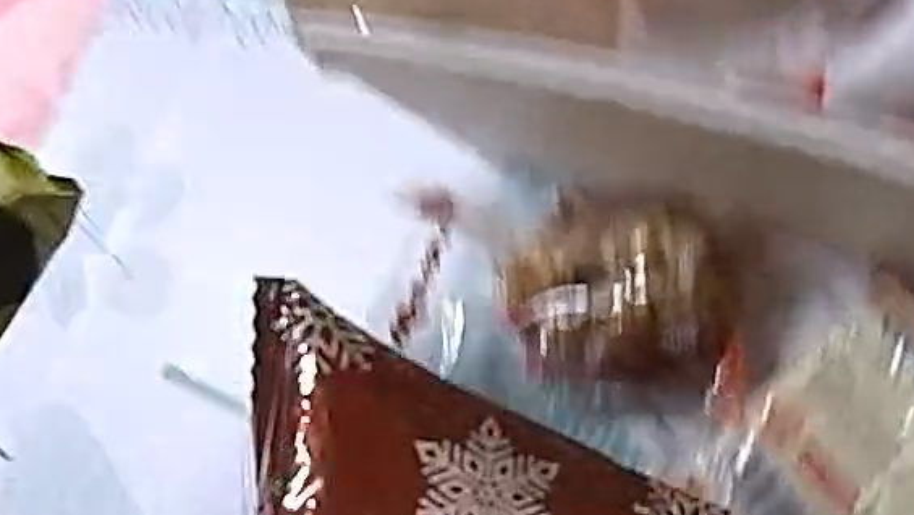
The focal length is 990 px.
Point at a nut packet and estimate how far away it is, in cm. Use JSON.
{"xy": [612, 297], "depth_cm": 21.4}
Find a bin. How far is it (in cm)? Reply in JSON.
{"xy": [765, 127], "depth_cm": 15.1}
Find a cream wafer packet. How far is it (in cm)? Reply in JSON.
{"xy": [895, 499], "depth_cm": 18.8}
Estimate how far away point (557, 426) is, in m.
0.242
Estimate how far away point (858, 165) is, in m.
0.152
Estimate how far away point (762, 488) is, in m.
0.204
